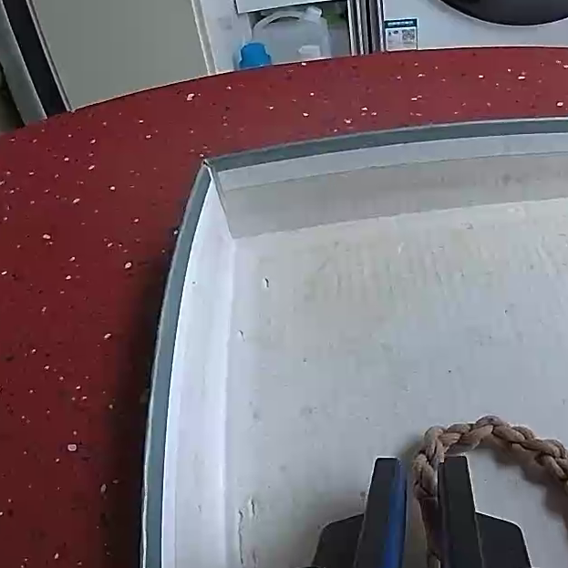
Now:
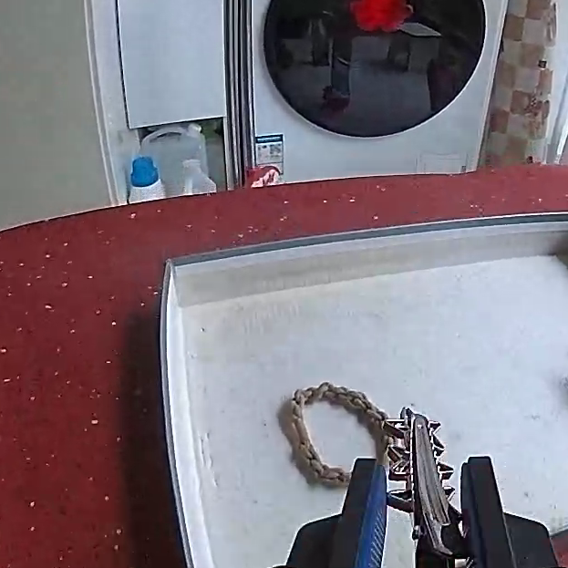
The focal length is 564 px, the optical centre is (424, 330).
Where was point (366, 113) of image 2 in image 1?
[512, 3]
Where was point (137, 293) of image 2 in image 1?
[174, 212]
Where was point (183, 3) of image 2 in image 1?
out of view
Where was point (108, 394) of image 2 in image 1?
[100, 396]
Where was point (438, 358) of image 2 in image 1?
out of view
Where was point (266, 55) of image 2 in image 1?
out of view
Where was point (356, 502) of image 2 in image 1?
on the gripper
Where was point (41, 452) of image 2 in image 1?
out of view
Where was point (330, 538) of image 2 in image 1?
on the gripper
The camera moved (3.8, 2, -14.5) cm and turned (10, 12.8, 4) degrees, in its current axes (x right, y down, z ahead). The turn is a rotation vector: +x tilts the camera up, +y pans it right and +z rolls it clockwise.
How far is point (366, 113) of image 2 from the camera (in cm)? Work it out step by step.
Same point in image 1: (512, 3)
Lens distortion: too large to triangulate
Depth by eye ≈ 122.5 cm
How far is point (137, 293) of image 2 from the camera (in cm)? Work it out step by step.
Same point in image 1: (174, 212)
Lens distortion: too large to triangulate
Depth by eye ≈ 33.1 cm
